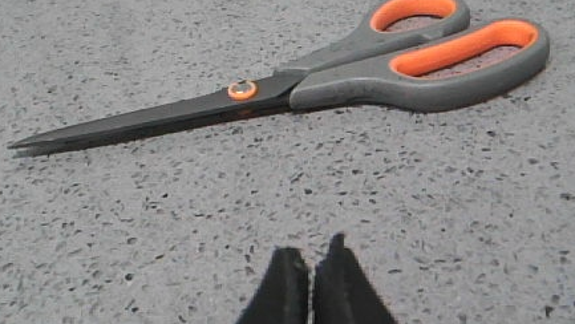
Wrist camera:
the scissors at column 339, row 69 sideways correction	1.2 centimeters to the right
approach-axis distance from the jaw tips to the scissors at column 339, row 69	13.2 centimeters
